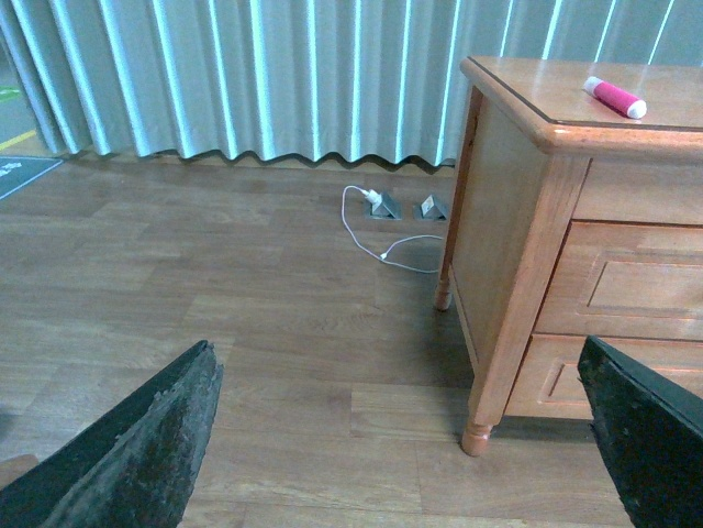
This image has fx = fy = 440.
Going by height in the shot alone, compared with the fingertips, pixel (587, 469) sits lower.
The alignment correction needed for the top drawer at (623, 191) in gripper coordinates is 25.0 cm to the right and 7.2 cm down.
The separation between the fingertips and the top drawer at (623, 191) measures 40.9 cm.
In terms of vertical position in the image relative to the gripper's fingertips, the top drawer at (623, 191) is further up.
